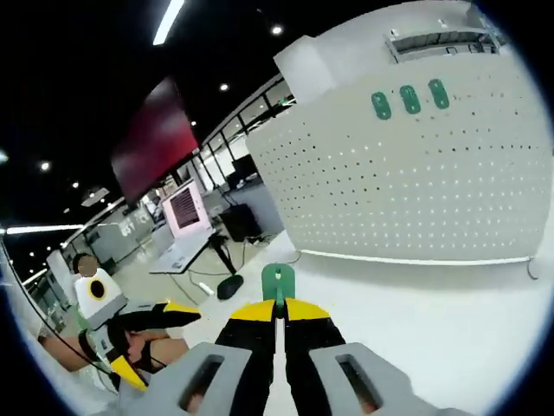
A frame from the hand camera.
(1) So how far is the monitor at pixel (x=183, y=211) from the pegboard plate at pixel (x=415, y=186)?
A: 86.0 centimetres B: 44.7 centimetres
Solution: A: 86.0 centimetres
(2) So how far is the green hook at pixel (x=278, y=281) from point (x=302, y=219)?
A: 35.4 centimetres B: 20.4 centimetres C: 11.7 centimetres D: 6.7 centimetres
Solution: A: 35.4 centimetres
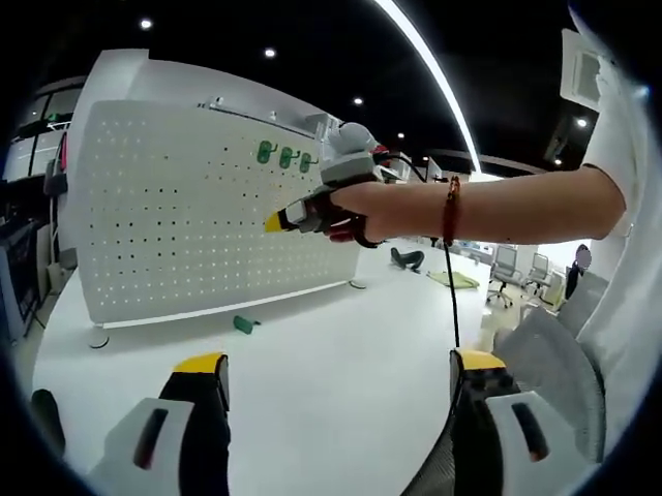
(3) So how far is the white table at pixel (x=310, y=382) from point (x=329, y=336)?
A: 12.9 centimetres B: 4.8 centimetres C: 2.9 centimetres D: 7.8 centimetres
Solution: A: 12.9 centimetres
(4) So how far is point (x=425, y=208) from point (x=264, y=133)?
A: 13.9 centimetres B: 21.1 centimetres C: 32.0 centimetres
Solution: C: 32.0 centimetres
